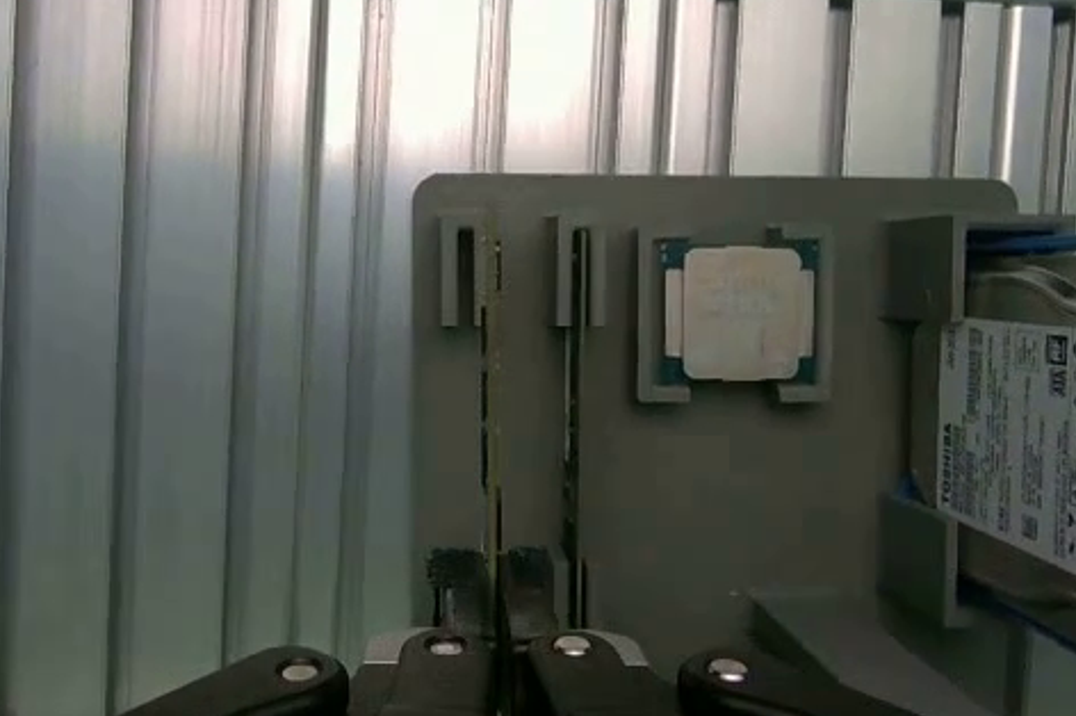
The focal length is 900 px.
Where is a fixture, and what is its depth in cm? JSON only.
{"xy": [732, 516], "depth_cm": 30.4}
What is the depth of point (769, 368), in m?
0.291
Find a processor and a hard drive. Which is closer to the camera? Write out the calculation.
Processor: at (737, 313), depth ≈ 29.0 cm
Hard drive: at (1040, 450), depth ≈ 23.5 cm
Comparison: 23.5 < 29.0
Closer: hard drive
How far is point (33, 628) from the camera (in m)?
0.310
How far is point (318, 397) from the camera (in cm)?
30.9
